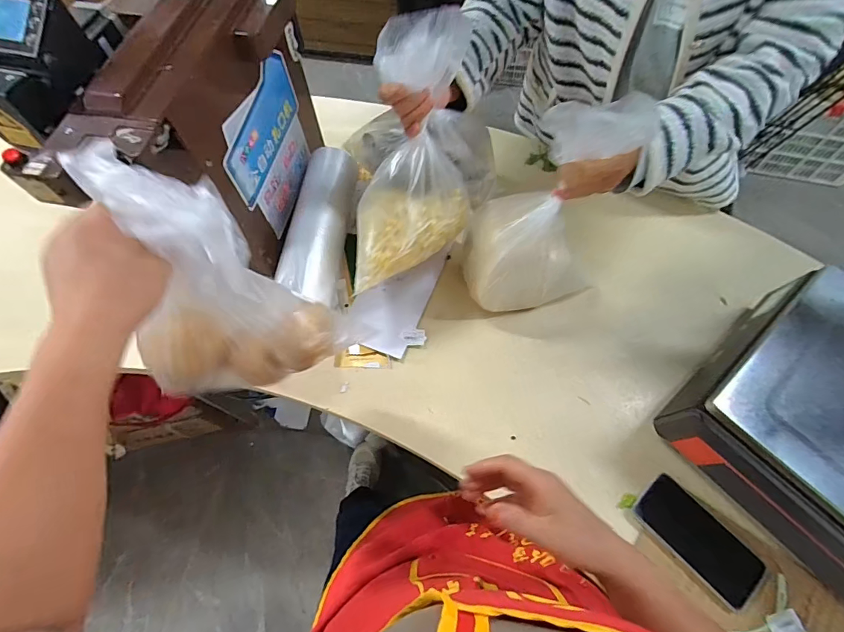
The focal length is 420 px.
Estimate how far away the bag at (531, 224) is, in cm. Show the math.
Edge pixels: (596, 106), (501, 312)
Real size ~ 31.1 cm
Apparent size = sqrt((596 - 501)**2 + (312 - 106)**2) = 227 px
Depth = focal length * real size / apparent size = 420 * 31.1 / 227 = 57.5 cm
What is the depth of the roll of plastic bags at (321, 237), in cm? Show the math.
Edge pixels: (323, 146), (311, 300)
Real size ~ 26.9 cm
Apparent size = sqrt((323 - 311)**2 + (300 - 146)**2) = 154 px
Depth = focal length * real size / apparent size = 420 * 26.9 / 154 = 73.4 cm
